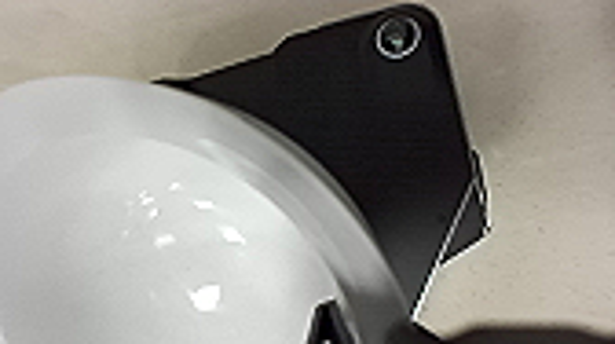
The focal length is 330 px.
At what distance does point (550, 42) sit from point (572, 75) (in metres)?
0.071

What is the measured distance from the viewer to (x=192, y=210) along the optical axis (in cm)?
16.9

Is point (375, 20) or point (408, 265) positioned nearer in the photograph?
point (408, 265)

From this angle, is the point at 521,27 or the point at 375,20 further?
the point at 521,27

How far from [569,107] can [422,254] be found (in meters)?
0.467

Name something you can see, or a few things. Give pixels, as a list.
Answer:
- glossy white bowl (137,228)

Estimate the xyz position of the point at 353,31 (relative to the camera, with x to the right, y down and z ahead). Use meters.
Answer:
(0.061, -0.184, 0.432)

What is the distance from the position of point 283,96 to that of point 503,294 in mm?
542

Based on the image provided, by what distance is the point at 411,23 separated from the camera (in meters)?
0.402

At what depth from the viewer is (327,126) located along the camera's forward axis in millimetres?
422

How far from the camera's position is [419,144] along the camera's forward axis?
38.4 centimetres

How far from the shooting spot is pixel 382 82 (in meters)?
0.409

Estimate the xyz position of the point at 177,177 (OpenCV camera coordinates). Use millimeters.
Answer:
(-65, 3, 167)

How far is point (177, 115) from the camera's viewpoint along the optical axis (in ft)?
0.460

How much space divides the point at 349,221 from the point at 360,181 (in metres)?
0.265

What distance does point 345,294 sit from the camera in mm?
144

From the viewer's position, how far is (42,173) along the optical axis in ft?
0.520
